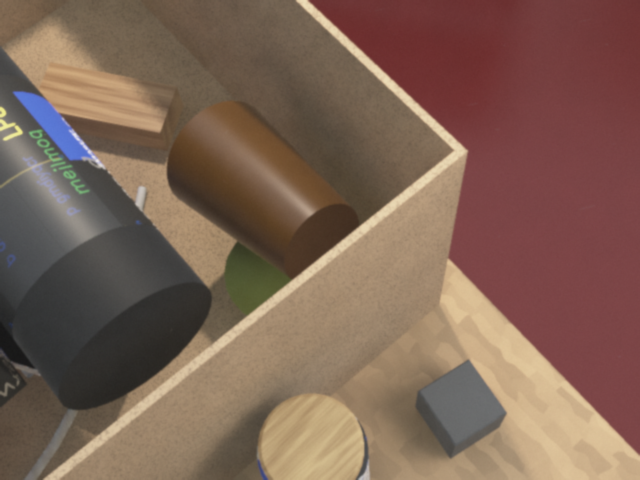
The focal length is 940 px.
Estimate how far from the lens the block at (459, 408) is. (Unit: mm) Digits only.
589
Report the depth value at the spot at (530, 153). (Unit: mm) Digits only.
1543
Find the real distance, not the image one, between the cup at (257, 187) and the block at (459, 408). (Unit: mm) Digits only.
187
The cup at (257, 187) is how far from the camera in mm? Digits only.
553
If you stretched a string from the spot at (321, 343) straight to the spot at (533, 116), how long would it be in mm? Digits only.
1129
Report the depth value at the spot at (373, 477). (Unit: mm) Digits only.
617
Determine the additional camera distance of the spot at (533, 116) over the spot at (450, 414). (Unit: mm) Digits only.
983
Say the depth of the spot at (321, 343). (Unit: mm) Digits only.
532
